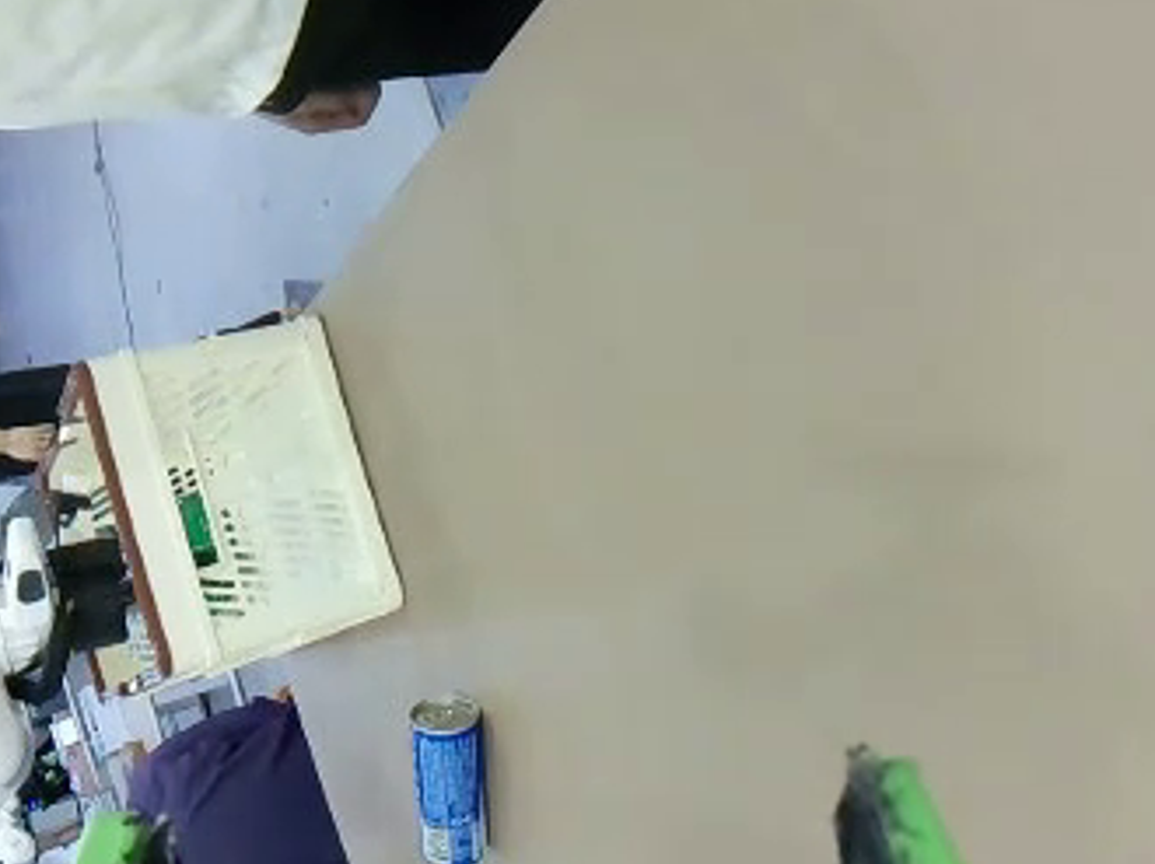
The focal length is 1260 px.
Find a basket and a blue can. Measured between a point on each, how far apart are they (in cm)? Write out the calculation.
Basket: pixel (232, 456), depth ≈ 97.2 cm
Blue can: pixel (449, 729), depth ≈ 90.5 cm
Gap in the image plane ≈ 26.6 cm
Depth gap = 97.2 − 90.5 = 6.7 cm
Total distance = √(gap in the image plane² + depth gap²) = √(26.6² + 6.7²) = 27.4 cm
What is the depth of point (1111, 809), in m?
0.451
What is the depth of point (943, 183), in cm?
46.3
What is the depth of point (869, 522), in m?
0.543
